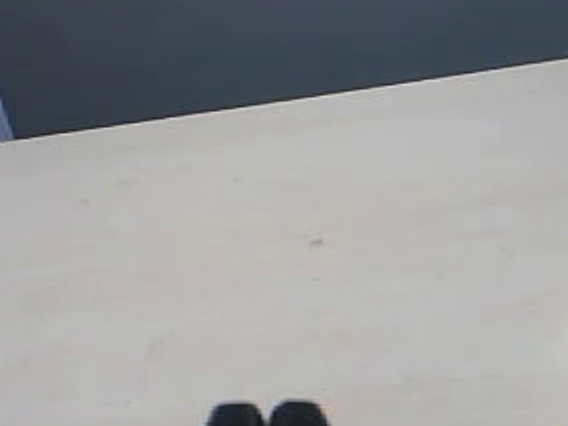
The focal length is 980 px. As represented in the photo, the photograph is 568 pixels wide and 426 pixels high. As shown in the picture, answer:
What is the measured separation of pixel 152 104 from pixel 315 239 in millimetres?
534

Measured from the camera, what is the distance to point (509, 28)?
1.014 meters

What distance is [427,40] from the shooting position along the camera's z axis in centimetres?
102.2

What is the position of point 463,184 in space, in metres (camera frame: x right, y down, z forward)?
(0.105, -0.017, 0.580)

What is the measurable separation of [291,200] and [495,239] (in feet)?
0.430

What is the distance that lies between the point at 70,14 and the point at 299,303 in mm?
594

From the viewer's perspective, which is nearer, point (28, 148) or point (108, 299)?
point (108, 299)

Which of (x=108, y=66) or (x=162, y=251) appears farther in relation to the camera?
(x=108, y=66)

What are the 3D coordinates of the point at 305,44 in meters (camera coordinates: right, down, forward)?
(0.022, -0.174, 1.013)

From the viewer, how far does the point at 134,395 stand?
0.455m

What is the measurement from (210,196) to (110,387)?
18.4cm

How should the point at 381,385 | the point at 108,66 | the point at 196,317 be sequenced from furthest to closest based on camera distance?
1. the point at 108,66
2. the point at 196,317
3. the point at 381,385

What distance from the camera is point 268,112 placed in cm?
71.5

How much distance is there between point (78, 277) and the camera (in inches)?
21.85

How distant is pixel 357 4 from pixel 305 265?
0.528 m

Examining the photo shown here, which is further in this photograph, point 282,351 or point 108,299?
point 108,299

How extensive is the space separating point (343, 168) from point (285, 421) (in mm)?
513

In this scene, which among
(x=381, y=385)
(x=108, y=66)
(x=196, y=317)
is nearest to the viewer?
(x=381, y=385)

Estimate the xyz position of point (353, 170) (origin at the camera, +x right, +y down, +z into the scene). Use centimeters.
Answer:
(4.4, -2.7, 61.6)

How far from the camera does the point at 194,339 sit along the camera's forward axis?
1.597 ft

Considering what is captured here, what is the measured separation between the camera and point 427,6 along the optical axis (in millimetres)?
1000

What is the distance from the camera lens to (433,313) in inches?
18.69

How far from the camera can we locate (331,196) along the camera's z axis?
1.944 ft
